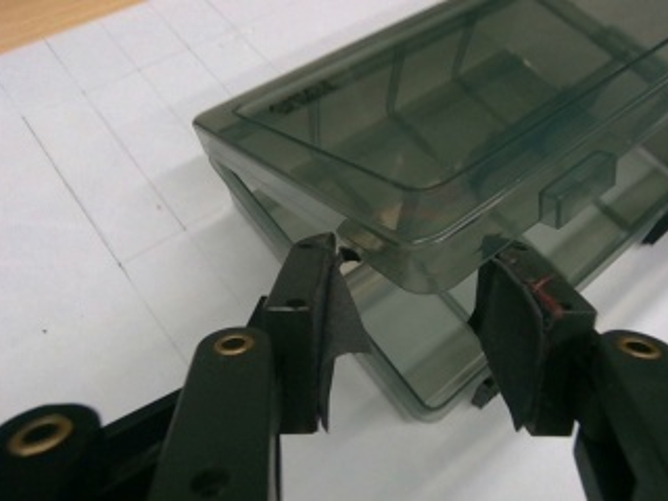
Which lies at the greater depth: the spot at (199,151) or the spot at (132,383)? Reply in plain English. Farther: the spot at (199,151)
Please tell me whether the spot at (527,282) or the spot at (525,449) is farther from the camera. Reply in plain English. I think the spot at (525,449).
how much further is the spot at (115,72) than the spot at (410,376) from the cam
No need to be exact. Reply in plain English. The gap is 7 cm.
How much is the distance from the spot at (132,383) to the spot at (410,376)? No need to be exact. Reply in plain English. About 10 cm, straight-line.
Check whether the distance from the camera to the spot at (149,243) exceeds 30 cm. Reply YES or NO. NO.
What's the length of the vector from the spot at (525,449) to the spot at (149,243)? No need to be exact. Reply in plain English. Straight line: 17 cm.
